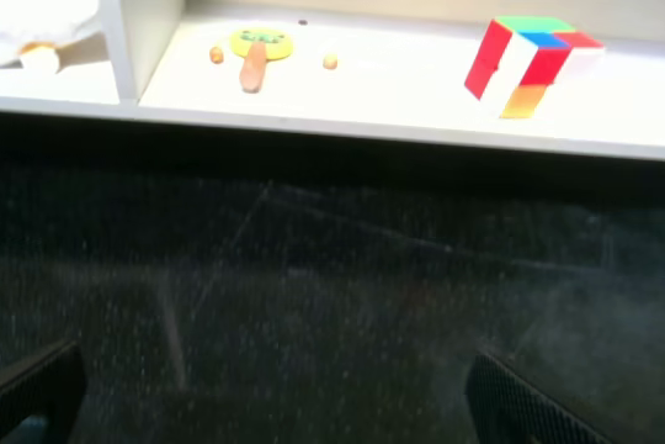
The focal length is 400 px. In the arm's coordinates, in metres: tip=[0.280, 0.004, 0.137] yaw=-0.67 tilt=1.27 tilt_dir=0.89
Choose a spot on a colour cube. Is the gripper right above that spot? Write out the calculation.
Colour cube: pixel (531, 64)
Spot straight below the gripper: below the image
Gap right in the image ≈ 0.151 m
Gap up in the image ≈ 0.197 m
Image right, in the arm's axes = (cos(yaw), sin(yaw)) = (cos(-0.67), sin(-0.67)) = (0.784, -0.621)
Image up, in the arm's axes = (-sin(yaw), cos(yaw)) = (0.621, 0.784)
Move = gap right × image right + gap up × image up = 0.151 × (0.784, -0.621) + 0.197 × (0.621, 0.784) = (0.241, 0.061) m
New position = tip + move = (0.280, 0.004) + (0.241, 0.061) = (0.521, 0.065) m
Length of the move = √(0.241² + 0.061²) = 0.249 m
Lined up (within 0.02 m)? 0.249 ≥ 0.02, so no
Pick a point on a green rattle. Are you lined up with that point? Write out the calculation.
Green rattle: pixel (253, 52)
Spot straight below the gripper: below the image
Gap right in the image ≈ -0.022 m
Gap up in the image ≈ 0.253 m
Image right, in the arm's axes = (cos(yaw), sin(yaw)) = (cos(-0.67), sin(-0.67)) = (0.784, -0.621)
Image up, in the arm's axes = (-sin(yaw), cos(yaw)) = (0.621, 0.784)
Move = gap right × image right + gap up × image up = -0.022 × (0.784, -0.621) + 0.253 × (0.621, 0.784) = (0.140, 0.212) m
New position = tip + move = (0.280, 0.004) + (0.140, 0.212) = (0.420, 0.216) m
Length of the move = √(0.140² + 0.212²) = 0.254 m
Lined up (within 0.02 m)? 0.254 ≥ 0.02, so no
